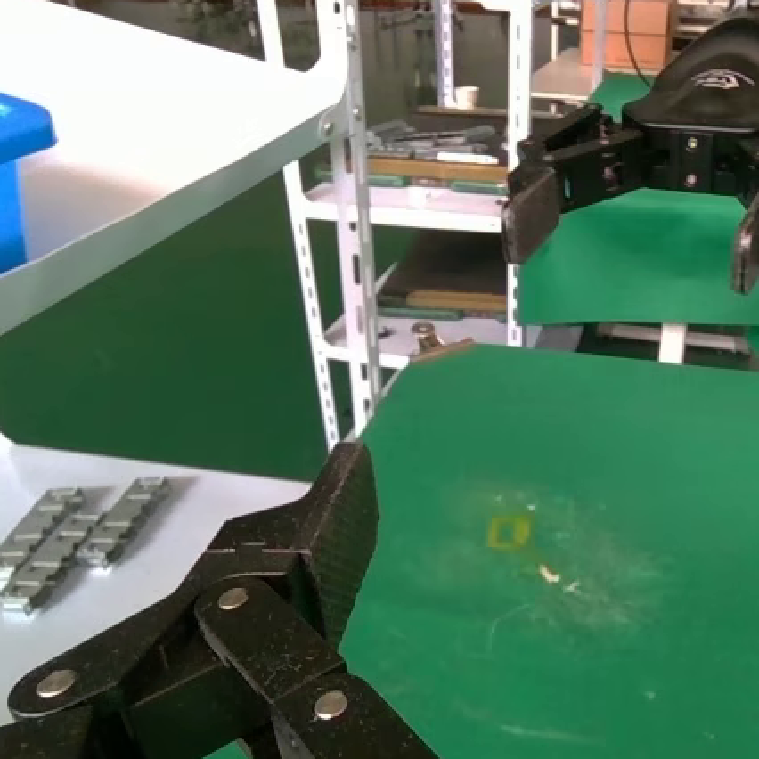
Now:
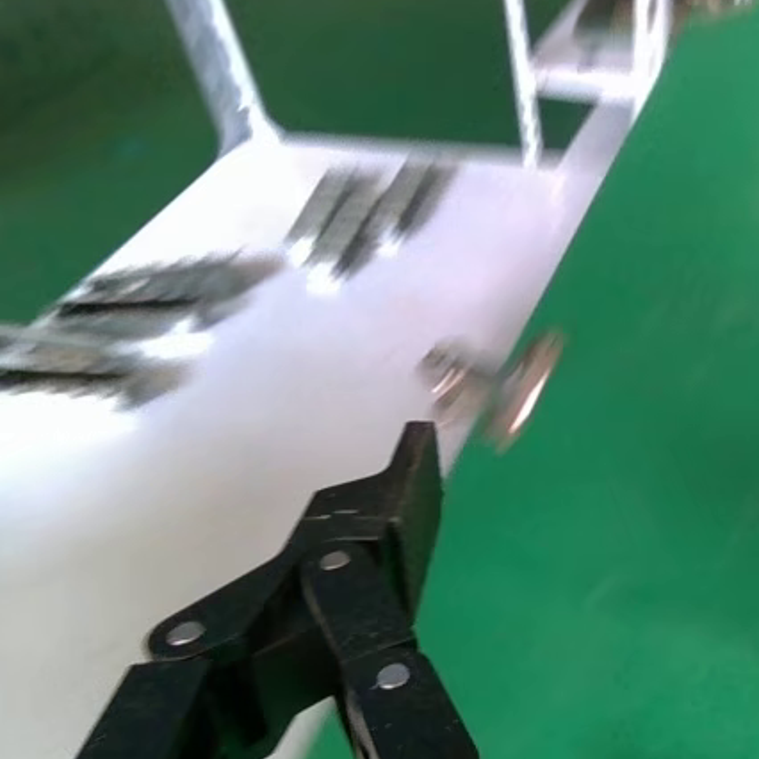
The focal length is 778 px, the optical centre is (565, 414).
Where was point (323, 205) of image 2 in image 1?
[39, 523]
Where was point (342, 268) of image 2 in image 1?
[44, 595]
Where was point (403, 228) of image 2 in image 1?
[121, 549]
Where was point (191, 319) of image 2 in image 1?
out of view
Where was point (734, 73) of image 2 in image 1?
[439, 418]
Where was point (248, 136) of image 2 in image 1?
out of view
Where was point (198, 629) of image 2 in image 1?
on the gripper
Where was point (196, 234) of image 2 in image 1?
out of view
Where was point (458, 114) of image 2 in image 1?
[265, 362]
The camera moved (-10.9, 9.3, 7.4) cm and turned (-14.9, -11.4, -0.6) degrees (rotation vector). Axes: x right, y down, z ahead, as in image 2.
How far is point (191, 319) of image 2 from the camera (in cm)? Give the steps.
Same point in image 1: out of view, so can't triangulate
Estimated depth ≈ 62.4 cm
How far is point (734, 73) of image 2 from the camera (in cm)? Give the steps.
Same point in image 1: (439, 418)
Lens distortion: small
Corrected for the turn = (439, 418) rotated by (14.9, 11.4, 0.6) degrees = (595, 211)
Parallax in x = 595 - 734 = -139 px
Pixels from centre = 595 - 565 = 30 px
Depth = (focal length · move right - pixels from centre · move ahead) / parallax = (778 · (-10.9) - 30 · 7.4) / (-139) = (-8480.2 - 222) / (-139) = -8702.2 / (-139) = 62.6 cm
